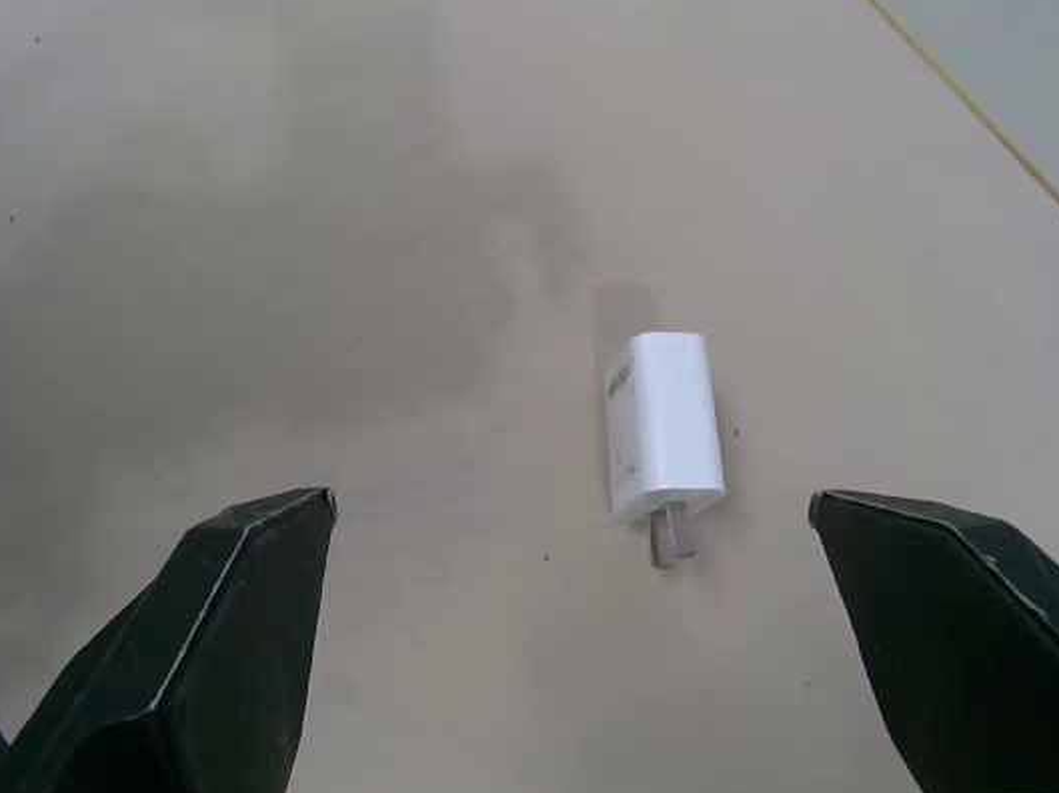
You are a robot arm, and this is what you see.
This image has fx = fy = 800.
To pick up the charger, how wide is it across in centimetres? Use a full sentence.
The real-world width of the charger is close to 3.3cm.
How long is the charger from one end to the other in centimetres? Use a full sentence.
Along its longest axis, the charger measures 6.6cm.
How much distance separates the camera from the charger in centimetres? Use a full sentence.
The camera is separated from the charger by 21.6cm.
